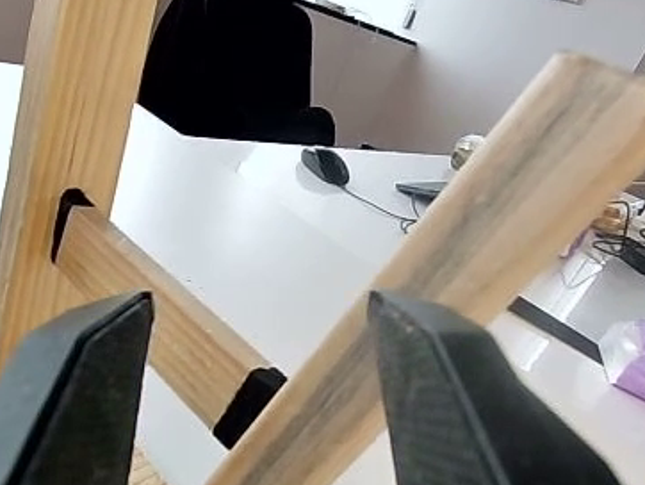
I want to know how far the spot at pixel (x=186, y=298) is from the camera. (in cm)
The spot at pixel (x=186, y=298) sits about 16.8 centimetres away.
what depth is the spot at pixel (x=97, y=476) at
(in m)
Somewhere near 0.073 metres.
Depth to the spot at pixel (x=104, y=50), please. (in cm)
18.7 centimetres.
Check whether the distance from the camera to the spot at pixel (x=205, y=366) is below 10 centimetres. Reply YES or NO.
NO
